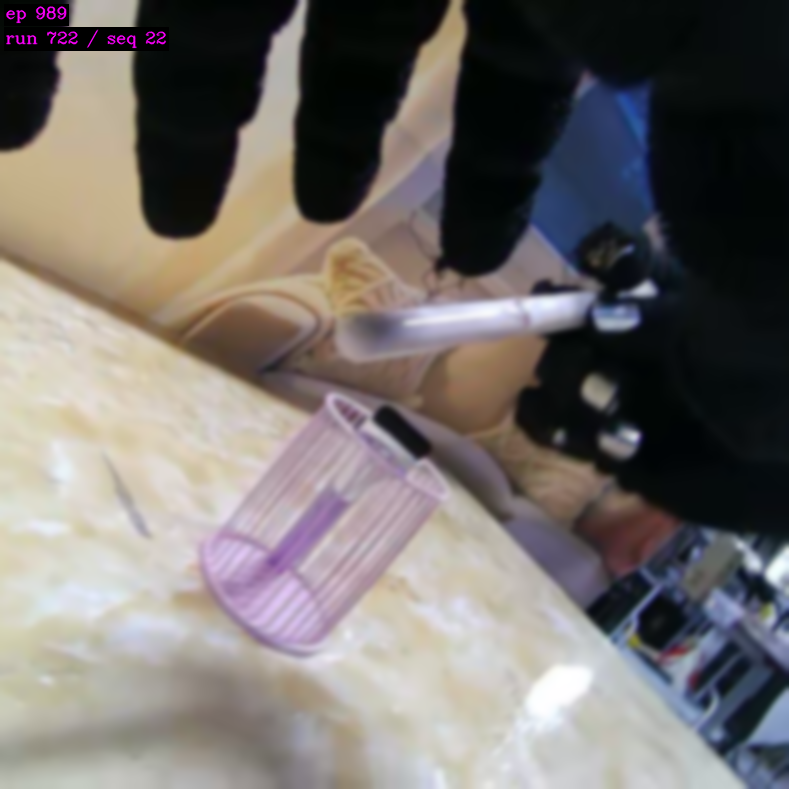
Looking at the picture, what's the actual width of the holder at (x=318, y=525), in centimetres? 7.8 centimetres
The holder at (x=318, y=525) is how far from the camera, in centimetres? 34.4 centimetres
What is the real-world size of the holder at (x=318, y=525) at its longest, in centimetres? 11.8 centimetres
